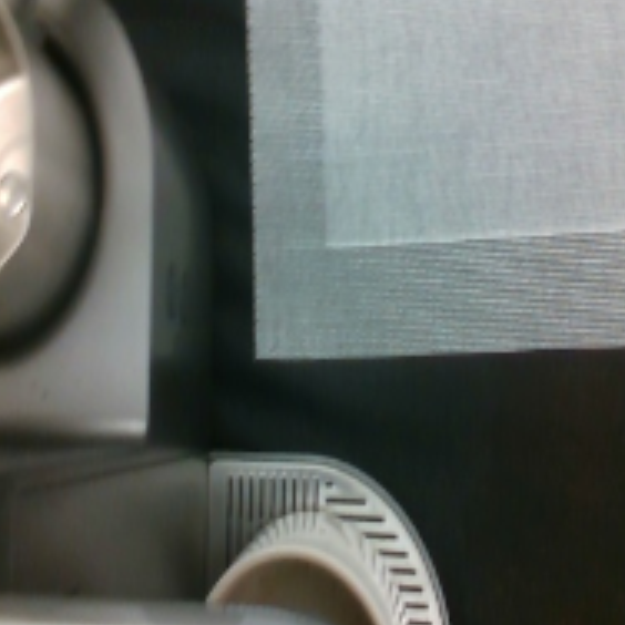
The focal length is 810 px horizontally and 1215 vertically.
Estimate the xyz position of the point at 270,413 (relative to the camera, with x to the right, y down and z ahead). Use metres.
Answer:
(-0.023, 0.037, 0.447)

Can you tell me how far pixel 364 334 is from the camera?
0.449 metres

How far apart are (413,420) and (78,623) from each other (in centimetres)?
29.5

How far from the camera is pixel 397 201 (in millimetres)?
453

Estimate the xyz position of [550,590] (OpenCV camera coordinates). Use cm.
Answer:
(12.6, 9.8, 43.2)

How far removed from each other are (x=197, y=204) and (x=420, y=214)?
0.124 metres

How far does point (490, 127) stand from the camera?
0.452 metres

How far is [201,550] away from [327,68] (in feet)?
0.623

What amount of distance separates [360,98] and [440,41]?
4.9 cm

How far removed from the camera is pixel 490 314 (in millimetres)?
445

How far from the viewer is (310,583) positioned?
356 millimetres

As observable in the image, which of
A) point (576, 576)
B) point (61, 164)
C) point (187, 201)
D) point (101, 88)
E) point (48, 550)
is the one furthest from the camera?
point (576, 576)

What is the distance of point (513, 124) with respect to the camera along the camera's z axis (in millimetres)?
451

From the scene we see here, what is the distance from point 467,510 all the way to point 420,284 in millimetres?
85

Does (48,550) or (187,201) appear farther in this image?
(187,201)

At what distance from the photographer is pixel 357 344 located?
0.448 metres

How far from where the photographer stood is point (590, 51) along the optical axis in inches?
17.68

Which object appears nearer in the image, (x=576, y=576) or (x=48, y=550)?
(x=48, y=550)

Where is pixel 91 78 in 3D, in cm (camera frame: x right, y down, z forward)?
(-8.8, -6.3, 33.1)

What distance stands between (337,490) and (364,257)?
0.089 meters

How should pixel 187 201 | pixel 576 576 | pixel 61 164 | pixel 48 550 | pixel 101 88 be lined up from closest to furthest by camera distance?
pixel 48 550, pixel 61 164, pixel 101 88, pixel 187 201, pixel 576 576

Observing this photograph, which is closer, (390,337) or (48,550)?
(48,550)

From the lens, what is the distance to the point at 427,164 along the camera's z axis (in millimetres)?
453
